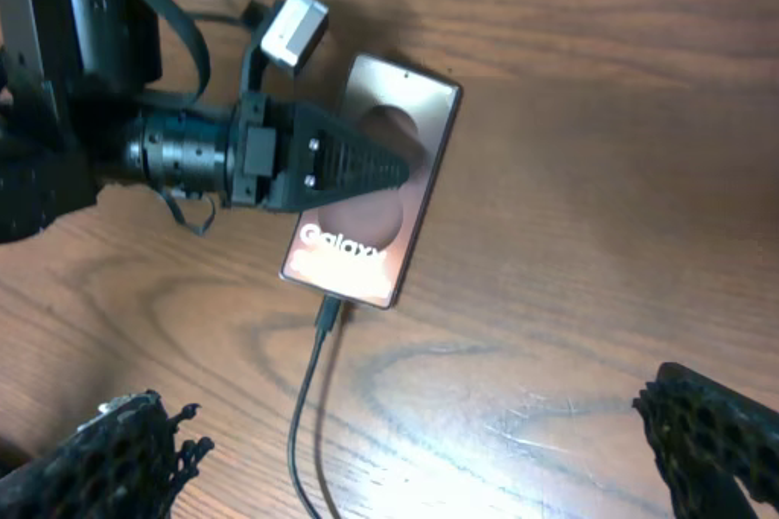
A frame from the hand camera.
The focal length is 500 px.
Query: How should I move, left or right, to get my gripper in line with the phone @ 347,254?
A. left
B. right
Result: A. left
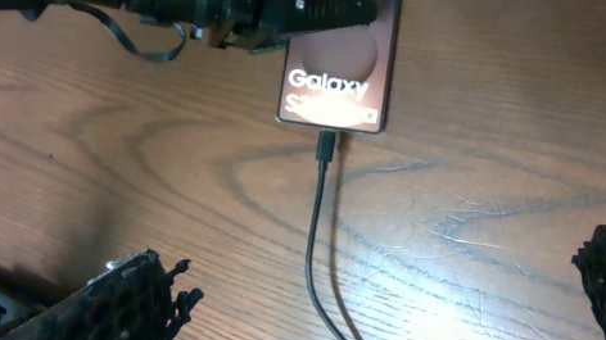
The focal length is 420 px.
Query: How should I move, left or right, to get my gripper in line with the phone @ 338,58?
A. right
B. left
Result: B. left
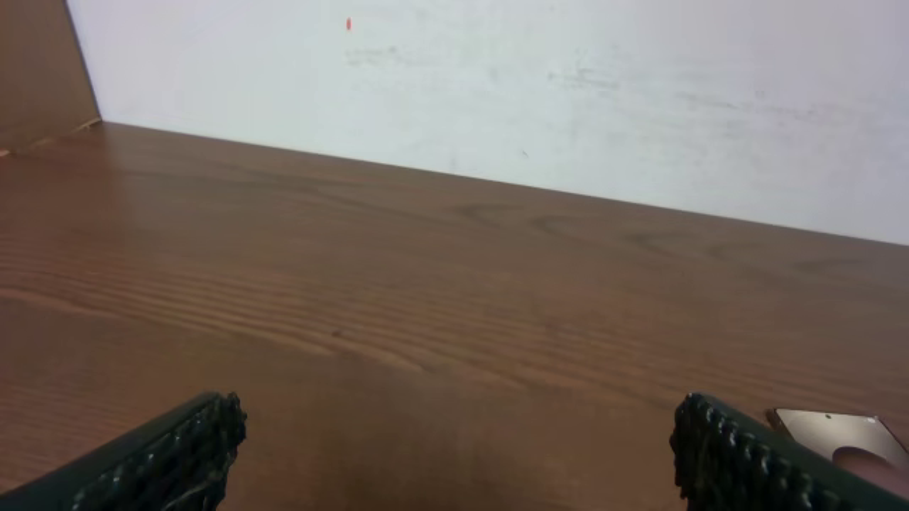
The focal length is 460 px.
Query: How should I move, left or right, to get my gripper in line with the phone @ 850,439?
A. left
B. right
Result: B. right
